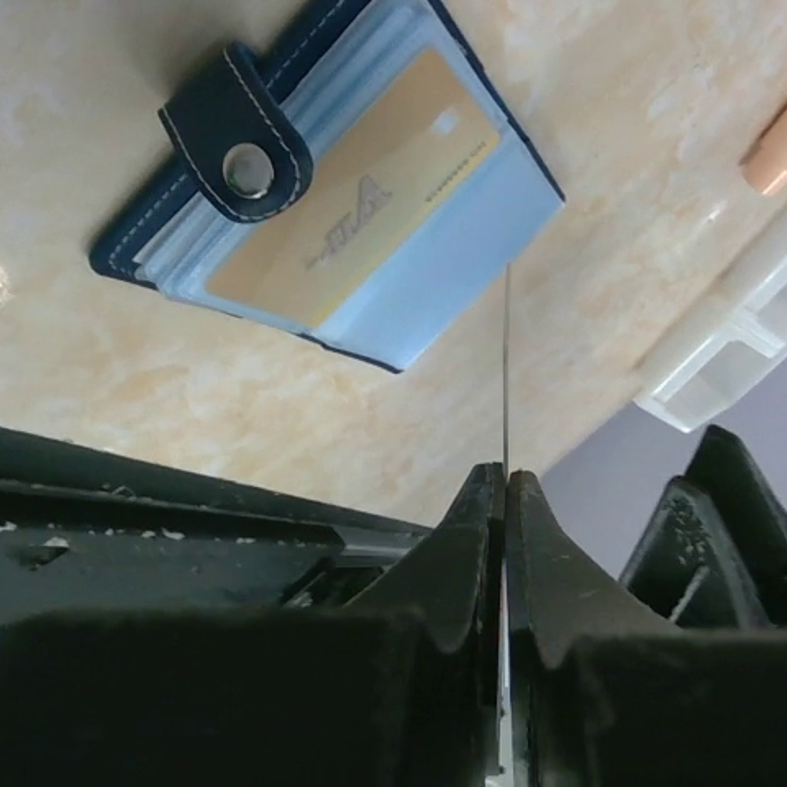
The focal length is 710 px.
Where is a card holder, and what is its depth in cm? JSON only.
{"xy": [353, 192], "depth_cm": 19.3}
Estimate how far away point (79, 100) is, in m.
0.14
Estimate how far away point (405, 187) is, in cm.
20.7
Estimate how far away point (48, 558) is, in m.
0.26
